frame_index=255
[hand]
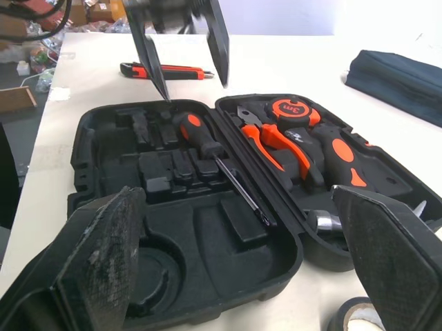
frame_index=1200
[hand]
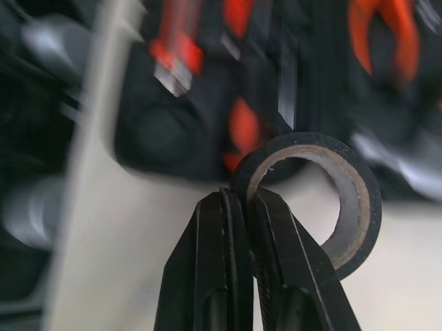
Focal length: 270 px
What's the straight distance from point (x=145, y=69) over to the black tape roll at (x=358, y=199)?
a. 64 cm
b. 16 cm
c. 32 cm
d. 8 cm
b
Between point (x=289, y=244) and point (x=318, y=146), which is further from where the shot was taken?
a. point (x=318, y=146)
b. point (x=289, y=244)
a
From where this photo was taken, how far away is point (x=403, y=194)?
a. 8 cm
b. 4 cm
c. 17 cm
c
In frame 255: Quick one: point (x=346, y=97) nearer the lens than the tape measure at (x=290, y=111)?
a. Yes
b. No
b
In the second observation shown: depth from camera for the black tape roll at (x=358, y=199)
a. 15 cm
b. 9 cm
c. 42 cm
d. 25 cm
b
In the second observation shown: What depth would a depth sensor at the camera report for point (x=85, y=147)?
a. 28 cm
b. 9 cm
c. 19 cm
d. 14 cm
c
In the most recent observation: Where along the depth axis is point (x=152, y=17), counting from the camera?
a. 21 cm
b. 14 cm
a
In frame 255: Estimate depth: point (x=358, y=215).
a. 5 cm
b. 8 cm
b
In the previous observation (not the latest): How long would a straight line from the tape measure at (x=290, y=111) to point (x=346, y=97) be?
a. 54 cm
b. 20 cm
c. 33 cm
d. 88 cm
b
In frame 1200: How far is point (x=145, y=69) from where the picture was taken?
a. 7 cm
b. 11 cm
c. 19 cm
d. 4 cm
c
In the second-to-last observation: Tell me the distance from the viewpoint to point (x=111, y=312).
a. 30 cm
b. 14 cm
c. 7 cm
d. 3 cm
c
